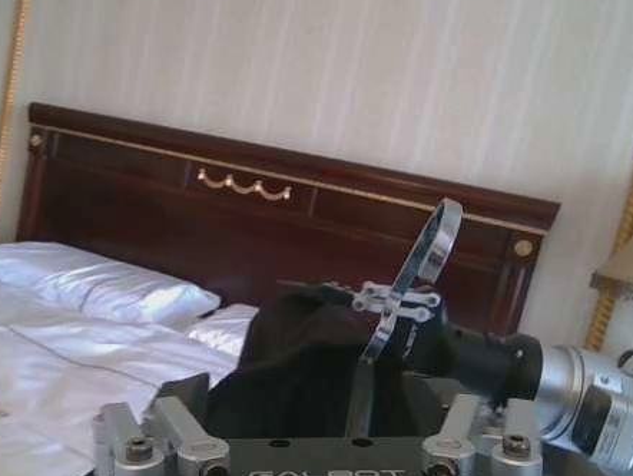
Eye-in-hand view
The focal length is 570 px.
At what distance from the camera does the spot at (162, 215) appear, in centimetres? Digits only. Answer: 204.8
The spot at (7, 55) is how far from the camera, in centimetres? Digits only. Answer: 231.9
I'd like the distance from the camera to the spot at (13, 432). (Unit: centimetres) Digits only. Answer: 87.1
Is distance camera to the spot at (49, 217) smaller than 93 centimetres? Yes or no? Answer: No.
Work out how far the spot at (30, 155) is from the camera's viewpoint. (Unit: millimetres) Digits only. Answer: 2191
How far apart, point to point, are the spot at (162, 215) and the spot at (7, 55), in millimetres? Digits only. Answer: 1048
